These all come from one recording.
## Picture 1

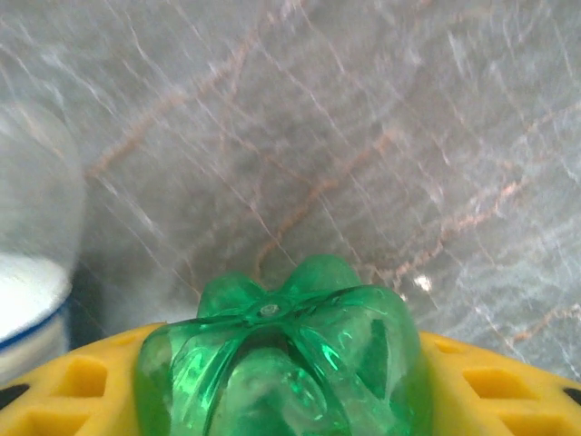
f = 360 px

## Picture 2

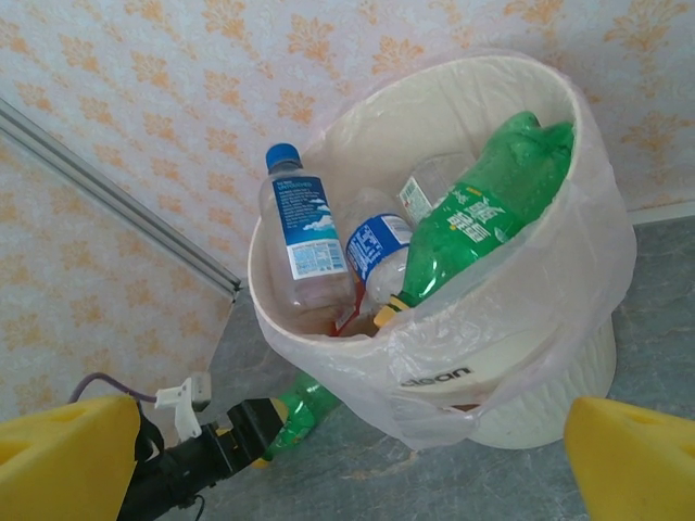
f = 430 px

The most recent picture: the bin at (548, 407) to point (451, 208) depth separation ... 0.106 m
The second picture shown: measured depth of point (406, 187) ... 0.333 m
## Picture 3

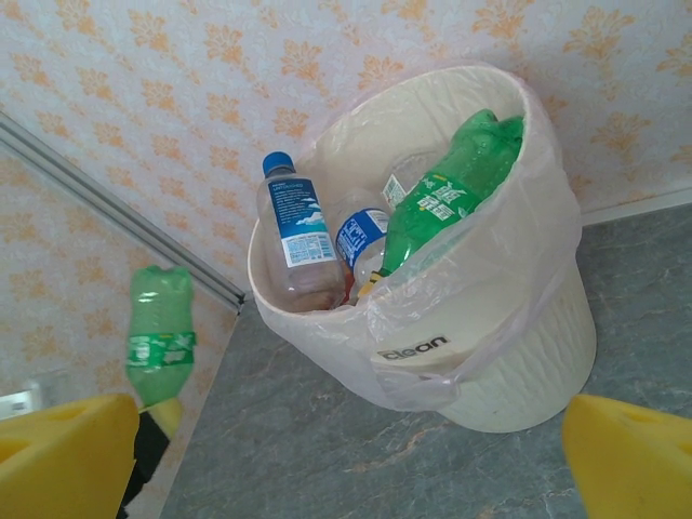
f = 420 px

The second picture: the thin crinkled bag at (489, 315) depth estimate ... 0.189 m
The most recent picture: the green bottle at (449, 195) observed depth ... 0.268 m
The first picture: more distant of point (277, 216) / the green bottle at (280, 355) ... point (277, 216)
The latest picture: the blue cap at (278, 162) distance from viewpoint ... 0.410 m
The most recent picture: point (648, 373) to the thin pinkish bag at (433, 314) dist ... 0.316 m
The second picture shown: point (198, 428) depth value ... 0.464 m
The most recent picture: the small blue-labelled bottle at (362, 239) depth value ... 0.341 m
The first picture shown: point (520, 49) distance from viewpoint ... 0.107 m
